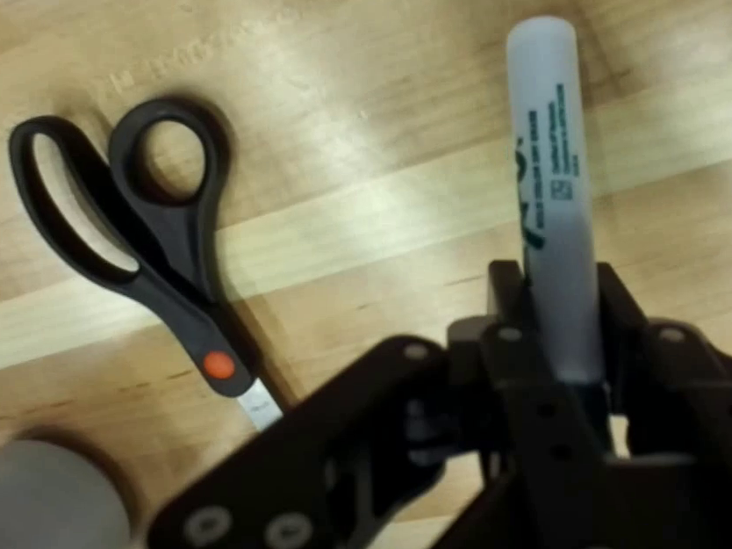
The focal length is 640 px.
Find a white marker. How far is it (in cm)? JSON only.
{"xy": [551, 158], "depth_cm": 15.5}
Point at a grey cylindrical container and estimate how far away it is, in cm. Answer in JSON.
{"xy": [17, 504], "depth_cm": 23.3}
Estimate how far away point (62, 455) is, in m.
0.257
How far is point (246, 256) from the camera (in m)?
0.224
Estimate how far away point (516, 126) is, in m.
0.162
